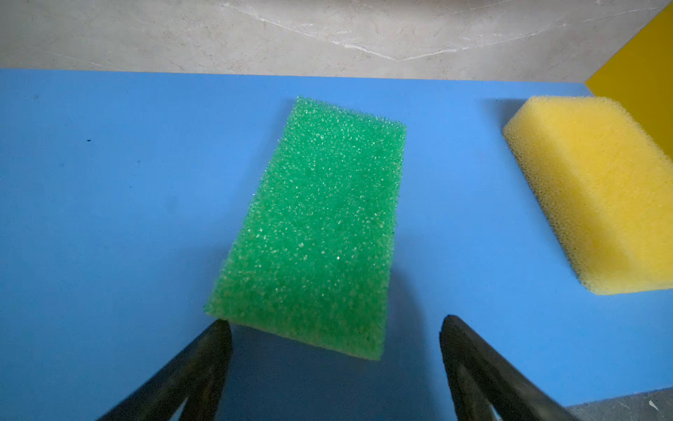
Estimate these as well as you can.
The width of the green sponge is 7.1 cm.
The camera is separated from the green sponge by 10.8 cm.
The longest side of the green sponge is approximately 12.1 cm.
Measured point to point, the green sponge located at (317,226) and the blue board located at (108,182) are 11.4 cm apart.
